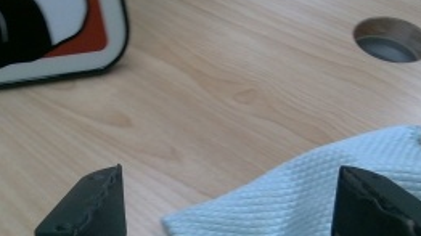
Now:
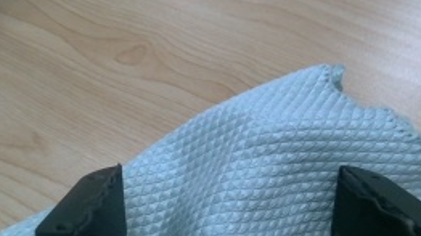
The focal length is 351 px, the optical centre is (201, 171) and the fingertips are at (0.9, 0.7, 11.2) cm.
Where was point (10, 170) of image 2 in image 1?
[154, 174]
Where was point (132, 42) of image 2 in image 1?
[246, 86]
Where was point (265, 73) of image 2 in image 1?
[353, 123]
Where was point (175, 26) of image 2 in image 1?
[280, 77]
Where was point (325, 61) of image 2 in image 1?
[405, 121]
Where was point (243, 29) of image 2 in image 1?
[335, 86]
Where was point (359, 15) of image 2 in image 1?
out of view
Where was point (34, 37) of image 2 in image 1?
[168, 73]
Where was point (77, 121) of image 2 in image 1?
[204, 142]
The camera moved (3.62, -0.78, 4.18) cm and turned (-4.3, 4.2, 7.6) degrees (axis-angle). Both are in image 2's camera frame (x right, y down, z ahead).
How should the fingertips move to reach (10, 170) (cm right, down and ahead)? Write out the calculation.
In image 1: (154, 174)
Lens distortion: small
Without the rotation = (154, 174) rotated by (4.3, -4.2, -7.6) degrees = (127, 156)
Shift in x = 127 - 10 = 117 px
Pixels from centre = 127 - 201 = -74 px
Depth = (focal length × move right - pixels from centre × move ahead) / shift = (351 × 3.62 - (-74) × 4.18) / 117 = (1270.62 - (-309.32)) / 117 = 1579.94 / 117 = 13.5 cm
Right of the camera = (x - centre x) × depth / focal length = (10 - 201) × 13.5 / 351 = -7.3 cm
Down from the camera = (y - centre y) × depth / focal length = (170 - 171) × 13.5 / 351 = 0.0 cm
From the fingertips = (right, down, depth) - fingertips = (-7.3, 0.0, 13.5) - (0.9, 0.7, 11.2) = (-8.2, -0.7, 2.3) cm
Is that point where the fingertips would close? no
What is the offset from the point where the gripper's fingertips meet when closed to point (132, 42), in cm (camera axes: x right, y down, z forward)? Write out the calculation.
In image 1: (246, 86)
Lens distortion: small
Without the rotation = (246, 86) rotated by (4.3, -4.2, -7.6) degrees = (207, 55)
Shift in x = 207 - 132 = 75 px
Pixels from centre = 207 - 201 = 6 px
Depth = (focal length × move right - pixels from centre × move ahead) / shift = (351 × 3.62 - 6 × 4.18) / 75 = (1270.62 - 25.08) / 75 = 1245.54 / 75 = 16.6 cm
Right of the camera = (x - centre x) × depth / focal length = (132 - 201) × 16.6 / 351 = -3.3 cm
Down from the camera = (y - centre y) × depth / focal length = (42 - 171) × 16.6 / 351 = -6.1 cm
From the fingertips = (right, down, depth) - fingertips = (-3.3, -6.1, 16.6) - (0.9, 0.7, 11.2) = (-4.2, -6.8, 5.4) cm
Is that point where the fingertips would close? no
